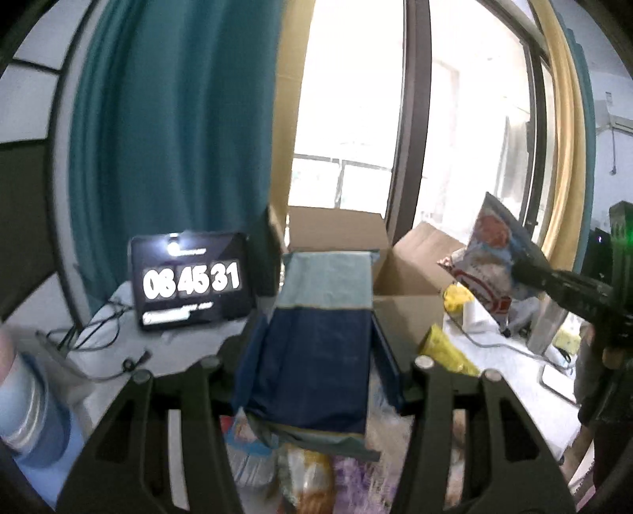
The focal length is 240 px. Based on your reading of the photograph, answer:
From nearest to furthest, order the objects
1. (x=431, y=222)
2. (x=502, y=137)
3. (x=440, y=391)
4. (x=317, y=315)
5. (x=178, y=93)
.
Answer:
(x=440, y=391) < (x=317, y=315) < (x=178, y=93) < (x=502, y=137) < (x=431, y=222)

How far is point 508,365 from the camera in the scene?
0.371 metres

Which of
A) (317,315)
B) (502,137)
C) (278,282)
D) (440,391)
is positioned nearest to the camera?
(440,391)

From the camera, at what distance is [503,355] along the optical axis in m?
0.403

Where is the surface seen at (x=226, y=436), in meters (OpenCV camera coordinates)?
(-0.105, 0.214, 0.213)

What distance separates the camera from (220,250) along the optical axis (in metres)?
0.455

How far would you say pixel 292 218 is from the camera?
59.7 centimetres

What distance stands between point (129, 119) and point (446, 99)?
2.550m

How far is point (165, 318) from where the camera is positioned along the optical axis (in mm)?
371

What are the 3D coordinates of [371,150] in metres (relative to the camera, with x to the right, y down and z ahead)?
(0.510, -0.959, 2.040)

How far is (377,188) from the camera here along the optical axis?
2.174 m

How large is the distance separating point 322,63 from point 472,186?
194.2 cm

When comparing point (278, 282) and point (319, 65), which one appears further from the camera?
point (319, 65)

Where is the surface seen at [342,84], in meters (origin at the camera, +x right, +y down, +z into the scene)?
(0.229, -1.490, 1.718)

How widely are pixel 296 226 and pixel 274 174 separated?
0.167 meters

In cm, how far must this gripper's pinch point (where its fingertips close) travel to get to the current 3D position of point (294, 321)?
2.8

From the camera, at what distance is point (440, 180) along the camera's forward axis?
2076 mm

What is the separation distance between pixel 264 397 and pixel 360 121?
2.261 metres

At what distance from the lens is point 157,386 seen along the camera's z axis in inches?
2.38

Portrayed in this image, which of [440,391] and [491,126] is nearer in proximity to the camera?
[440,391]

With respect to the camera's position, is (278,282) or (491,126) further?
(491,126)

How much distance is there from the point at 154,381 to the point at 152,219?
45.3cm

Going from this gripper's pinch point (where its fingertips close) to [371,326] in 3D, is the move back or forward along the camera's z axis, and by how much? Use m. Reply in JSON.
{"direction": "back", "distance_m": 0.031}

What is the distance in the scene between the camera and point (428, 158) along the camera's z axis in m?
2.113

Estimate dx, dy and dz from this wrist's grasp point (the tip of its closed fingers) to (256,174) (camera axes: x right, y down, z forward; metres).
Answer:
(-0.107, -0.181, 0.282)

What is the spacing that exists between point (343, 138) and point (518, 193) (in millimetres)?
1537

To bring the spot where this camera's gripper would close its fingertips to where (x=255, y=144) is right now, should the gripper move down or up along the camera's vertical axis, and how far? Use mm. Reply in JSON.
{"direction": "up", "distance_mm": 229}
